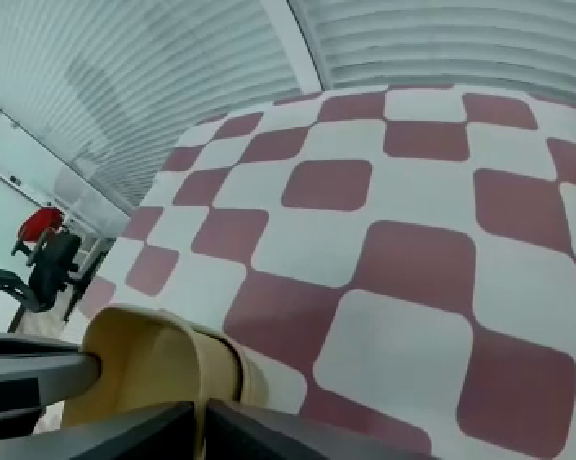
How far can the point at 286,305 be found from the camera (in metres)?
0.189

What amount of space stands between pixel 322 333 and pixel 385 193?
0.442 ft

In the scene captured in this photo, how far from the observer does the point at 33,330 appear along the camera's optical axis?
53.91 inches

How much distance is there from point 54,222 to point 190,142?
5.803ft

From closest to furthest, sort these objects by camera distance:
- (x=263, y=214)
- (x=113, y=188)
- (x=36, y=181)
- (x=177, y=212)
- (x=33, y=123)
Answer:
1. (x=263, y=214)
2. (x=177, y=212)
3. (x=33, y=123)
4. (x=113, y=188)
5. (x=36, y=181)

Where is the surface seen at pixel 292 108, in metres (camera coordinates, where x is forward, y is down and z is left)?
(0.372, -0.181, -0.014)

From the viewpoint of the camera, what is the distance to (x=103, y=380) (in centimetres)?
11.2

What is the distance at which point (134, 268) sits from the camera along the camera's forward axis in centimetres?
27.5

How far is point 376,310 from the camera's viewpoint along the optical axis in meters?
0.170

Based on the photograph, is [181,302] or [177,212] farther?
[177,212]

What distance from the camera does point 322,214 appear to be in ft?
0.771

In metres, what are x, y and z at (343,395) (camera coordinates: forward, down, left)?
(0.140, 0.101, -0.041)

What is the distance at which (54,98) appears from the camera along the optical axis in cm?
48.8

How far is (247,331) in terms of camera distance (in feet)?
0.603

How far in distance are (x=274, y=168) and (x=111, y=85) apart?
48.9cm

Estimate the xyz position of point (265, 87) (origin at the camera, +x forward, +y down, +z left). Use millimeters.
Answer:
(415, -247, 27)

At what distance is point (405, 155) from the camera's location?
0.249 meters

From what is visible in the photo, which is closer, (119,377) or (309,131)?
(119,377)

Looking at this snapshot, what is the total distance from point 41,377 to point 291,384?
0.160m

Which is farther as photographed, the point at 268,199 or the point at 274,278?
the point at 268,199

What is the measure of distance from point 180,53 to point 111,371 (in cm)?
50.1

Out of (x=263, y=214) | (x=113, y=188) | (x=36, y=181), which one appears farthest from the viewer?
(x=36, y=181)

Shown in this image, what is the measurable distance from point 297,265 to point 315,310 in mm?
44
